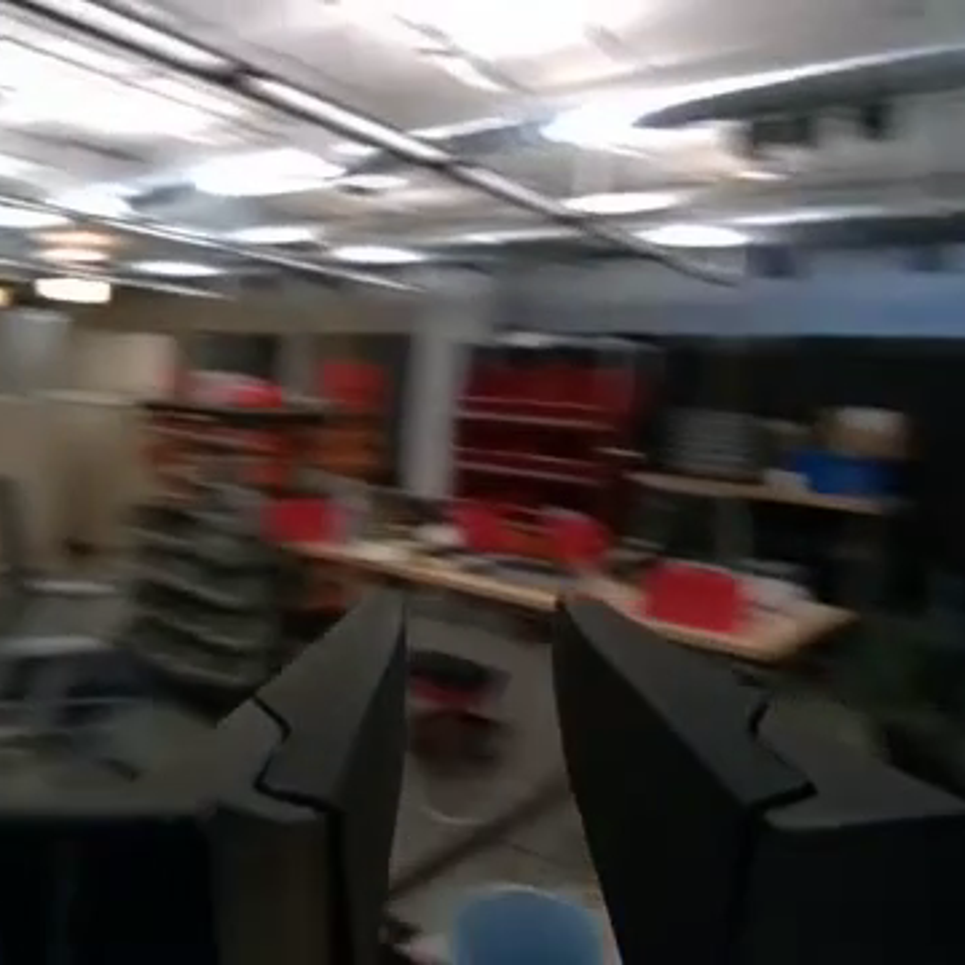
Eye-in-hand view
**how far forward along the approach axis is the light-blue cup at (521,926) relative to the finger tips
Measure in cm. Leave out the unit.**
21.1

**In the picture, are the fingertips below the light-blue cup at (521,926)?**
no

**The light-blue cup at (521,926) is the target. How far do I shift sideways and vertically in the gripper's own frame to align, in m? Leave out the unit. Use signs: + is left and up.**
-0.038, -0.271

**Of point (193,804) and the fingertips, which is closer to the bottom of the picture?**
point (193,804)

